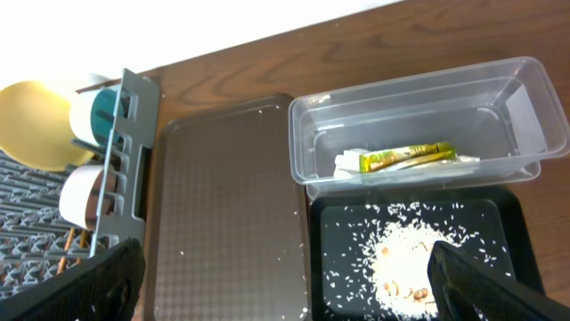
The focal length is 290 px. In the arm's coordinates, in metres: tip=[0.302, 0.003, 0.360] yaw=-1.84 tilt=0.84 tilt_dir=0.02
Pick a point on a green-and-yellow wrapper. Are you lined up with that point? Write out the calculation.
Green-and-yellow wrapper: pixel (377, 160)
Where the gripper would land if lowered vertically: (360, 269)
Offset right in the image ~ 0.041 m
Offset up in the image ~ 0.150 m
Image right, in the arm's axes = (cos(yaw), sin(yaw)) = (cos(-1.84), sin(-1.84)) = (-0.266, -0.964)
Image up, in the arm's axes = (-sin(yaw), cos(yaw)) = (0.964, -0.266)
Move = offset right * image right + offset up * image up = 0.041 * (-0.266, -0.964) + 0.150 * (0.964, -0.266) = (0.134, -0.079) m
Goal = tip + move = (0.302, 0.003) + (0.134, -0.079) = (0.436, -0.076) m
Distance to move = sqrt(0.134**2 + (-0.079)**2) = 0.156 m
Lined up (within 0.02 m)? 0.156 >= 0.02, so no
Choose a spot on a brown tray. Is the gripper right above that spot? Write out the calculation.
Brown tray: pixel (226, 273)
Where the gripper would land if lowered vertically: (360, 269)
Offset right in the image ~ -0.214 m
Offset up in the image ~ -0.007 m
Image right, in the arm's axes = (cos(yaw), sin(yaw)) = (cos(-1.84), sin(-1.84)) = (-0.266, -0.964)
Image up, in the arm's axes = (-sin(yaw), cos(yaw)) = (0.964, -0.266)
Move = offset right * image right + offset up * image up = -0.214 * (-0.266, -0.964) + (-0.007) * (0.964, -0.266) = (0.050, 0.208) m
Goal = tip + move = (0.302, 0.003) + (0.050, 0.208) = (0.352, 0.211) m
Distance to move = sqrt(0.050**2 + 0.208**2) = 0.214 m
Lined up (within 0.02 m)? 0.214 >= 0.02, so no
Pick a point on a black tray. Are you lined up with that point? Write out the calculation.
Black tray: pixel (500, 226)
Where the gripper would land if lowered vertically: (360, 269)
Offset right in the image ~ 0.187 m
Offset up in the image ~ 0.055 m
Image right, in the arm's axes = (cos(yaw), sin(yaw)) = (cos(-1.84), sin(-1.84)) = (-0.266, -0.964)
Image up, in the arm's axes = (-sin(yaw), cos(yaw)) = (0.964, -0.266)
Move = offset right * image right + offset up * image up = 0.187 * (-0.266, -0.964) + 0.055 * (0.964, -0.266) = (0.003, -0.195) m
Goal = tip + move = (0.302, 0.003) + (0.003, -0.195) = (0.305, -0.192) m
Distance to move = sqrt(0.003**2 + (-0.195)**2) = 0.195 m
Lined up (within 0.02 m)? 0.195 >= 0.02, so no
